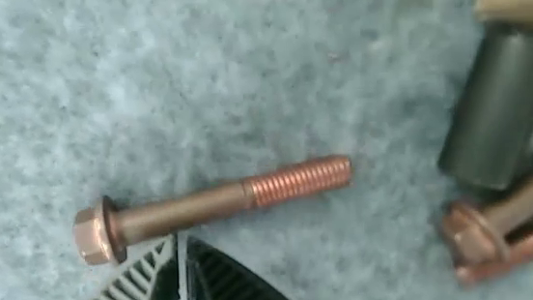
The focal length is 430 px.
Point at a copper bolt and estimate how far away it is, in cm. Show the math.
Pixel: (104, 228)
Edge pixels: (75, 242), (329, 156)
Span in the image = sqrt((329 - 75)^2 + (242 - 156)^2) = 268 px
True span ≈ 7.4 cm
Distance = focal length * true span / span in the image = 430 * 7.4 / 268 = 11.9 cm
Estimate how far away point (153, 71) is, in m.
0.12
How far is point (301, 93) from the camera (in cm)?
11.8
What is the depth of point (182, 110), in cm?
11.8
